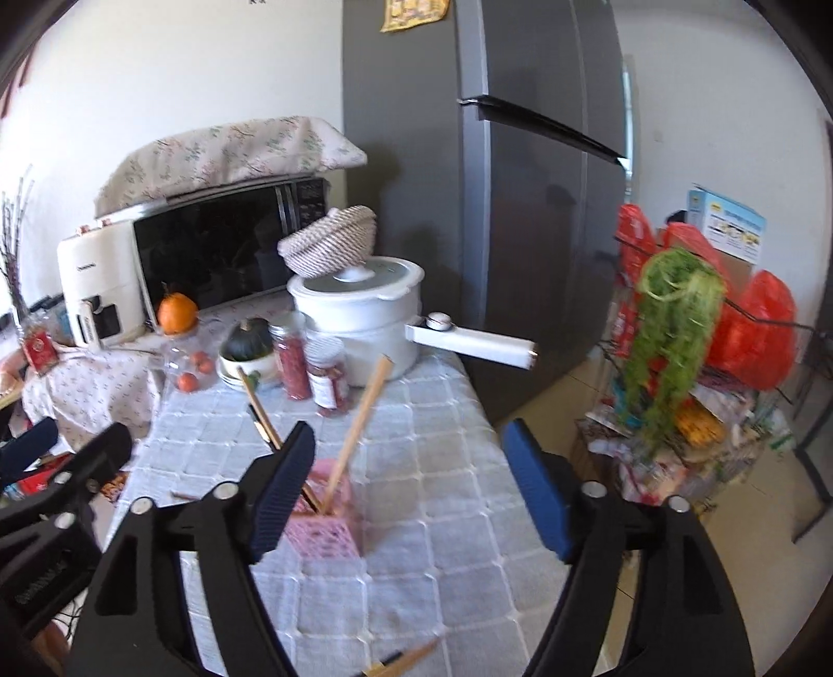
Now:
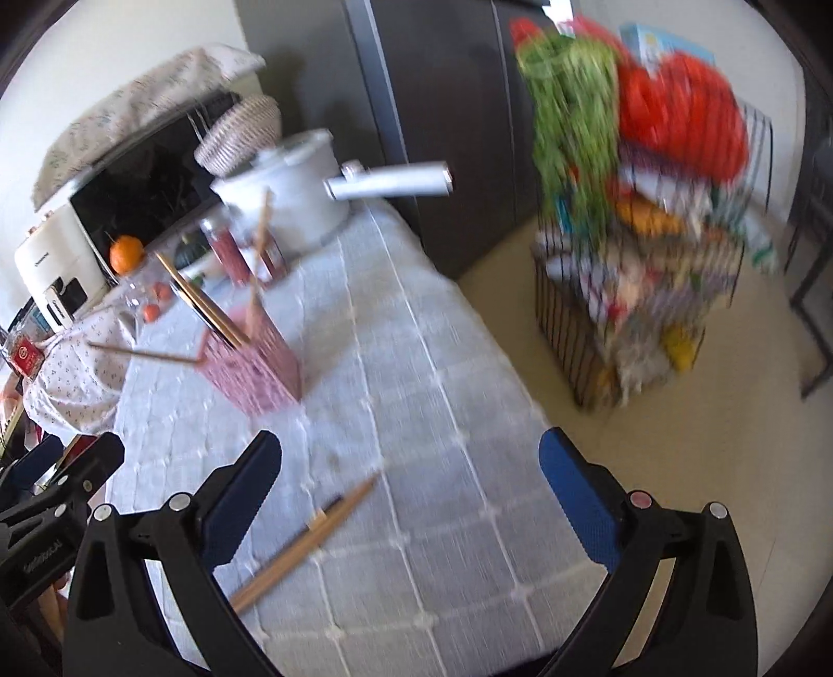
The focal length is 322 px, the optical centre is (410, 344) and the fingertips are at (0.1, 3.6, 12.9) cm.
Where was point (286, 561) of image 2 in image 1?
out of view
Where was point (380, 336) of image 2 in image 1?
[446, 505]
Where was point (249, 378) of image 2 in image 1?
[324, 538]
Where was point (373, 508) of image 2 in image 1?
[430, 666]
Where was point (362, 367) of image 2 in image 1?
[427, 535]
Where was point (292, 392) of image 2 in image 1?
[357, 551]
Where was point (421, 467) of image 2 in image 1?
[478, 636]
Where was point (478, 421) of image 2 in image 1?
[532, 603]
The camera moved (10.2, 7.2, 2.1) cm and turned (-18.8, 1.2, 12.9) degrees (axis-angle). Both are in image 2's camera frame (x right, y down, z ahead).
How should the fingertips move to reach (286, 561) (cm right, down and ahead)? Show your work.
Match in image 1: out of view, so can't triangulate
Depth ≈ 21.6 cm
Right of the camera ≈ -10.8 cm
Down from the camera ≈ 18.8 cm
Offset = (right, down, depth) - fingertips = (-10.8, 18.8, 21.6) - (0.1, 3.6, 12.9) = (-10.9, 15.2, 8.7) cm
If I closed now, would that point be between the fingertips? no
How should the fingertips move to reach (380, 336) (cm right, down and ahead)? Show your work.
Match in image 1: (446, 505)
Lens distortion: too large to triangulate
Depth ≈ 37.8 cm
Right of the camera = (x - centre x) * depth / focal length = (380 - 410) * 37.8 / 322 = -3.5 cm
Down from the camera = (y - centre y) * depth / focal length = (336 - 344) * 37.8 / 322 = -0.9 cm
Offset = (right, down, depth) - fingertips = (-3.5, -0.9, 37.8) - (0.1, 3.6, 12.9) = (-3.6, -4.5, 24.9) cm
If I closed now, would that point be between the fingertips? no
